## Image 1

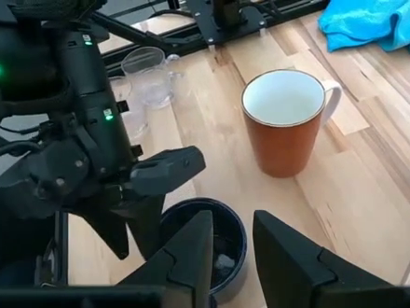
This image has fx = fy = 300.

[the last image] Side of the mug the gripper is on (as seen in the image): left
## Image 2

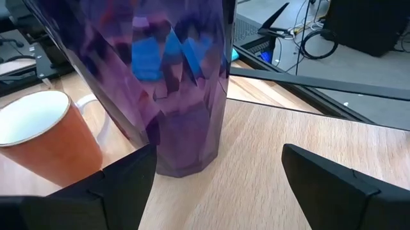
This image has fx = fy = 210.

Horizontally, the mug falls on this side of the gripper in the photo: left
